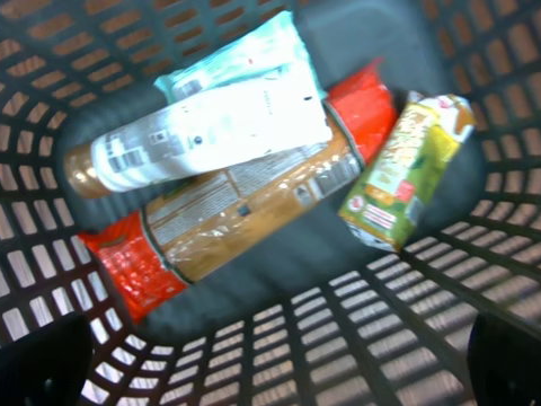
[request] How far away from the viewer does point 369,131 sit?
[reply] 30.0 cm
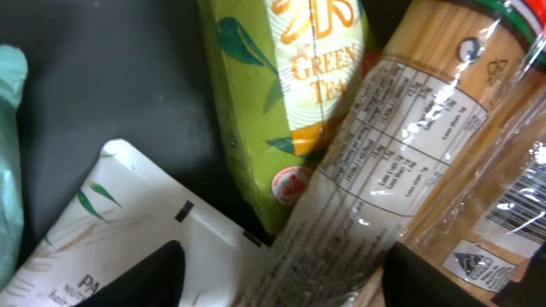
[request] How far away from the viewer does point 375,238 sit?
[reply] 7.7 cm
